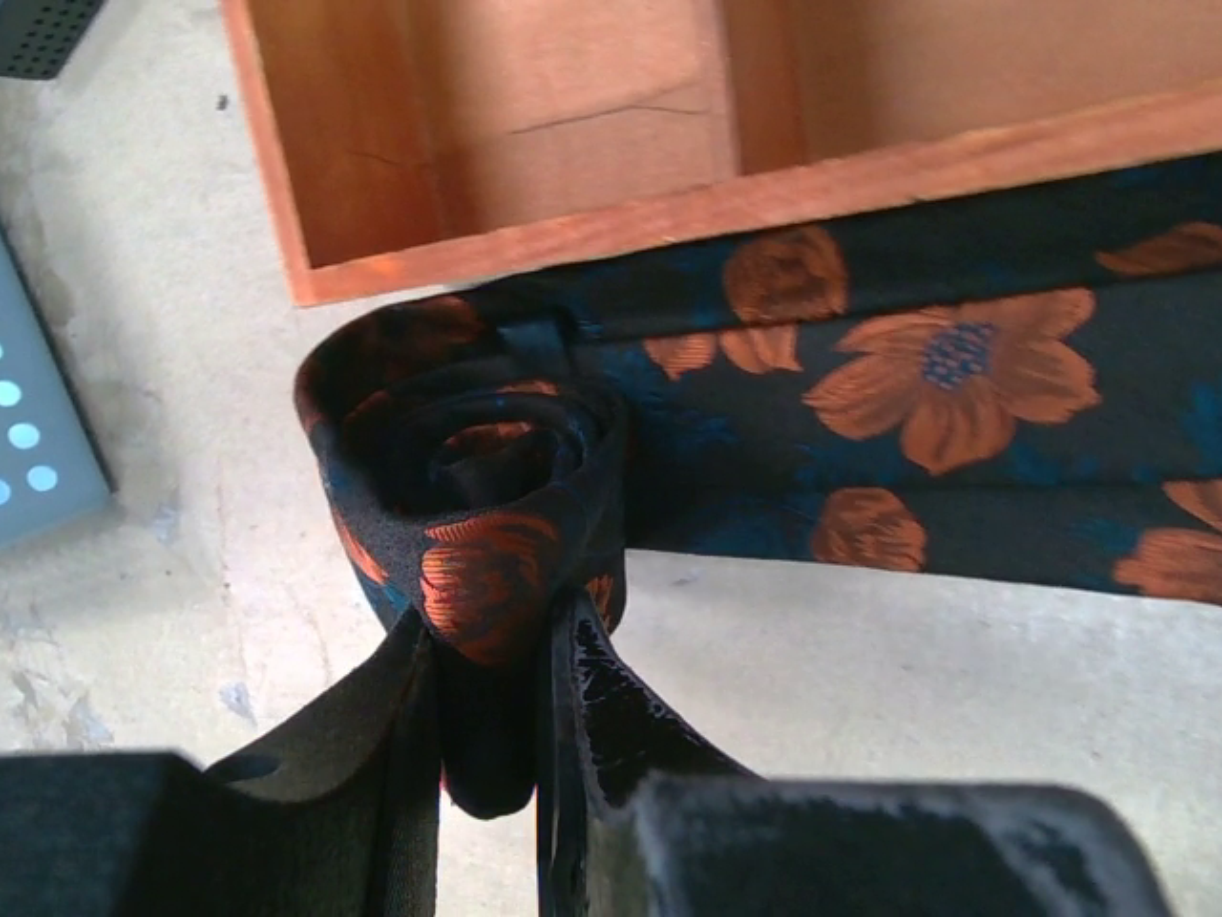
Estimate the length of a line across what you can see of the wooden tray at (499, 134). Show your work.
Physical size ≈ 14.2 cm
Opposite edges: (258, 151), (1200, 151)
Size in the image = 1200 − 258 = 942 px
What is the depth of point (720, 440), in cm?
16.2
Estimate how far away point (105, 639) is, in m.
0.327
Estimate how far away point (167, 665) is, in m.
0.310
